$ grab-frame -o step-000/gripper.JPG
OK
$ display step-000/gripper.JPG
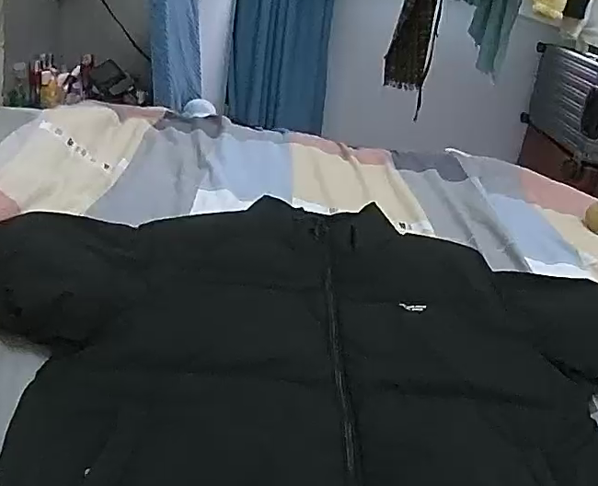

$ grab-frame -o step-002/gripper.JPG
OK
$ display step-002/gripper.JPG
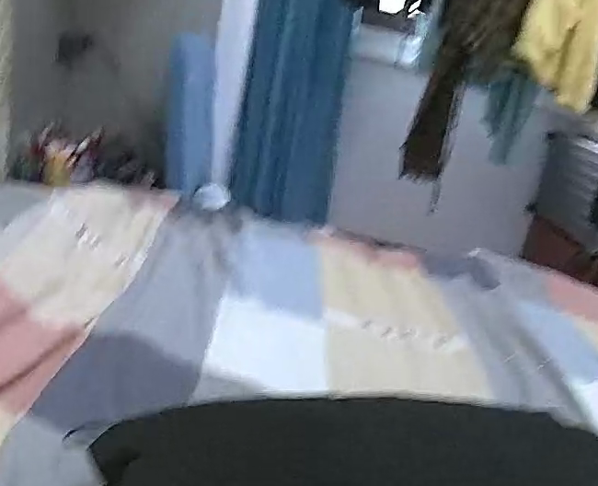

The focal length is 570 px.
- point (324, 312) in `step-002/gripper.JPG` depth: 31.2 in
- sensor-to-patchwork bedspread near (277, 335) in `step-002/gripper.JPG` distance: 28.1 in
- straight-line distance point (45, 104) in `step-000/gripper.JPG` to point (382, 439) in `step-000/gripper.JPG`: 50.1 in
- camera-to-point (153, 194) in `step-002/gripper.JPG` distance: 43.5 in
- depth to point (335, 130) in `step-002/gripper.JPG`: 91.5 in
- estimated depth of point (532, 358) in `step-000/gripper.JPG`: 23.0 in
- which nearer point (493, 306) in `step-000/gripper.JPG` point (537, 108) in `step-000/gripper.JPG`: point (493, 306) in `step-000/gripper.JPG`
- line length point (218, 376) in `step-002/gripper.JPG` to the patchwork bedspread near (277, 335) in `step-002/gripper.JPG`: 4.9 in
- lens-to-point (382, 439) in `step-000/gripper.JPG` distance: 17.8 in
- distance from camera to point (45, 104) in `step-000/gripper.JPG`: 53.0 in
